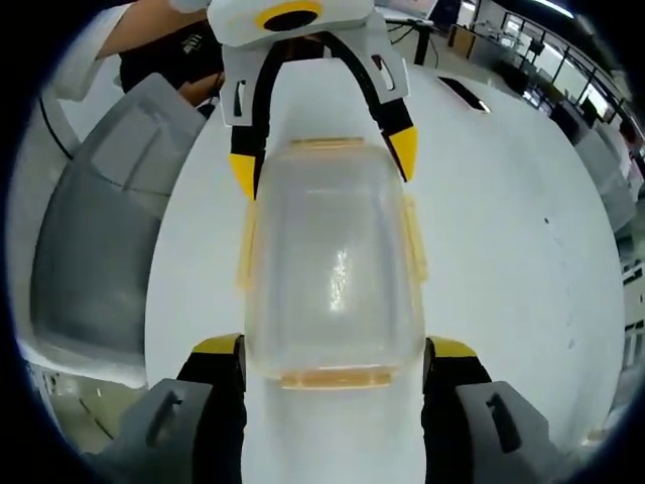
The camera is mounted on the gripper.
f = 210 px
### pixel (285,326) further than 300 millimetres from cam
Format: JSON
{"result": false}

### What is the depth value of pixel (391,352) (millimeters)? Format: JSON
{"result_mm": 142}

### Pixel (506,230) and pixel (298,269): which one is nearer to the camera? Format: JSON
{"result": "pixel (298,269)"}

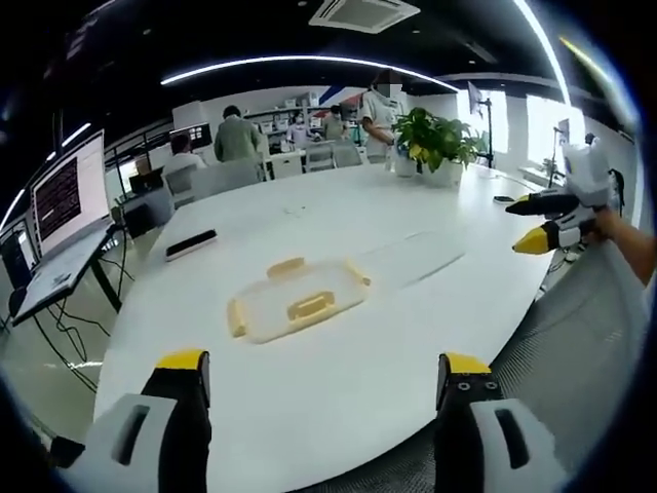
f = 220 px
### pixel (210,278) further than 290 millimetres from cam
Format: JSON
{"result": true}

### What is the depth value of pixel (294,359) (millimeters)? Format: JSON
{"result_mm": 216}

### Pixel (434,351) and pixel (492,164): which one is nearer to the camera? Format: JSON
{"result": "pixel (434,351)"}

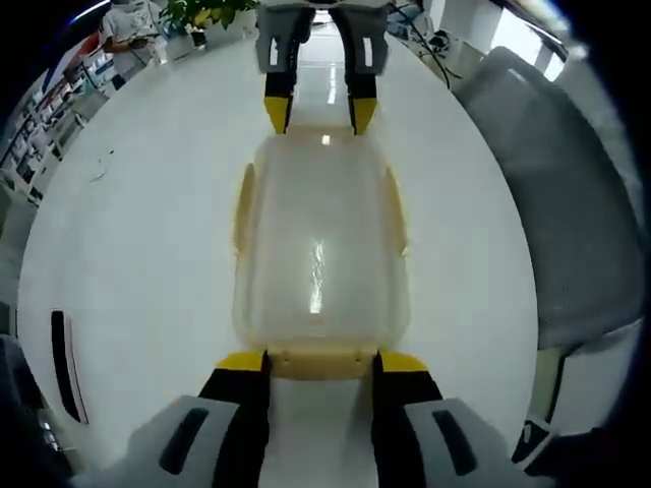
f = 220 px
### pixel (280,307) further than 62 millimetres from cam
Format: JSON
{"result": true}

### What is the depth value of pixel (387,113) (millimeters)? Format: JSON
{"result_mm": 209}

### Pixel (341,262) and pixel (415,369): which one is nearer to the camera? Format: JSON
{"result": "pixel (415,369)"}

